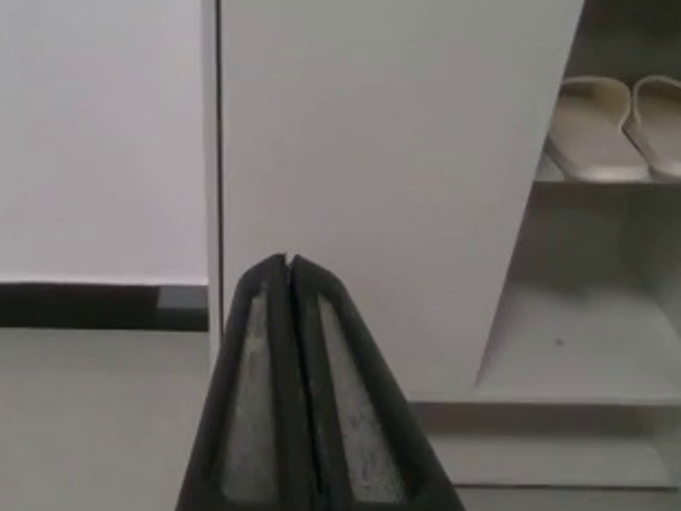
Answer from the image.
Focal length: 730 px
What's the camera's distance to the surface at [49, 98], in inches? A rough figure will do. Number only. 30
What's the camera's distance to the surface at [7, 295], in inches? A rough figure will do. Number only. 35
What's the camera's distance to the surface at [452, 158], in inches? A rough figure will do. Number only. 22
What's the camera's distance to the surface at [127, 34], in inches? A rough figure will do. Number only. 29
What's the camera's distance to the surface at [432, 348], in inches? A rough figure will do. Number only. 26
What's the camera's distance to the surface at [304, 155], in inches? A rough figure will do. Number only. 21
